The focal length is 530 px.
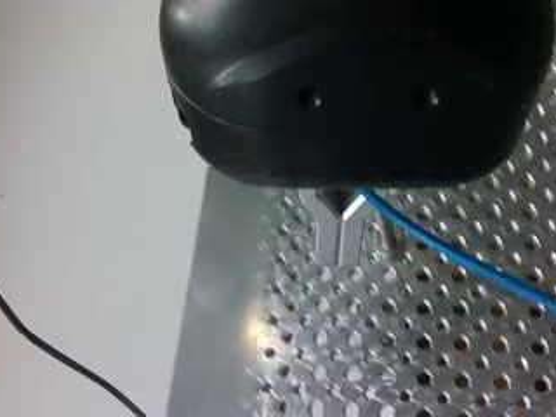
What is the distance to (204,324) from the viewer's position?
337mm

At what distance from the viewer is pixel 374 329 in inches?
12.09

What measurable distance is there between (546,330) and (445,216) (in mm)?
85

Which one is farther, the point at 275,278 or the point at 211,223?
the point at 211,223

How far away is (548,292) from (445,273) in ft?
0.181

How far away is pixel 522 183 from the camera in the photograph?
0.316 m

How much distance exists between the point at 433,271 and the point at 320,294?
0.227ft

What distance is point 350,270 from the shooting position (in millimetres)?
326

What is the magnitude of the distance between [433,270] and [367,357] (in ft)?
0.211

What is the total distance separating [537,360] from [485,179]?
11.0 centimetres

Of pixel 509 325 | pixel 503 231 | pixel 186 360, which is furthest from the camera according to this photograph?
pixel 186 360

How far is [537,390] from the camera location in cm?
27.3

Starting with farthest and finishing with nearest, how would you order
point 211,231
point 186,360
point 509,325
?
point 211,231 → point 186,360 → point 509,325

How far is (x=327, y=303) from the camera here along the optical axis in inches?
12.72

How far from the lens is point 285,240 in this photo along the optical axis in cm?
34.5

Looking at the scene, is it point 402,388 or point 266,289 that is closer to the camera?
point 402,388

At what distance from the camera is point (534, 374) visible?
0.274m

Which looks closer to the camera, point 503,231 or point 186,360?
point 503,231

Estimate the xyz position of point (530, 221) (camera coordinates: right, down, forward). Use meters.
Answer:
(0.148, 0.008, 0.306)

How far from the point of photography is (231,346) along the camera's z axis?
0.326m

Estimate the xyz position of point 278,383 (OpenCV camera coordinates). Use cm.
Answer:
(0.1, 10.3, 31.0)

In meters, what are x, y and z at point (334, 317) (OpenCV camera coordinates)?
(0.034, 0.066, 0.317)

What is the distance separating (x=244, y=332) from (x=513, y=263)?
0.544 ft
